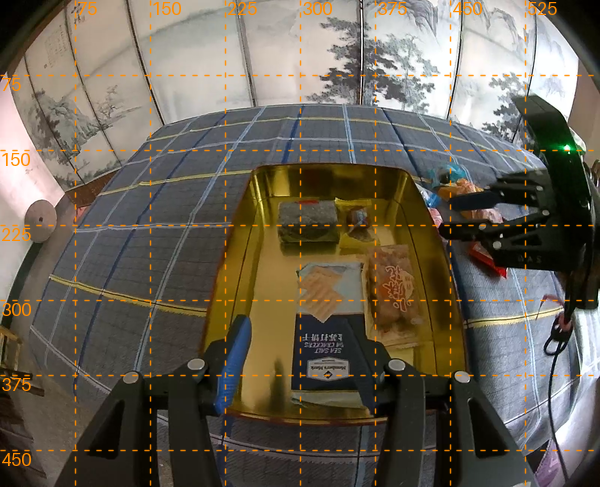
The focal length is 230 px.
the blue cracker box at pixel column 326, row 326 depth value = 16.6 cm
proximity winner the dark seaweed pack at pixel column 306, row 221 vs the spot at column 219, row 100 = The dark seaweed pack at pixel column 306, row 221
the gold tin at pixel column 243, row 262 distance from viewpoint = 21.4 cm
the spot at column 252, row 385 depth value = 15.8 cm
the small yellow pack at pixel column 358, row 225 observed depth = 21.4 cm
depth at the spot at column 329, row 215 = 21.7 cm
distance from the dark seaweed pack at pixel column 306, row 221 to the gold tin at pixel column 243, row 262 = 7.1 cm
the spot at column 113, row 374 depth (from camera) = 15.9 cm
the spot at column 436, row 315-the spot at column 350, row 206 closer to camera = The spot at column 436, row 315
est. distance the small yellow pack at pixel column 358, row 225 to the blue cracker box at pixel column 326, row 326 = 10.3 cm
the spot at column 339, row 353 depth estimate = 15.3 cm
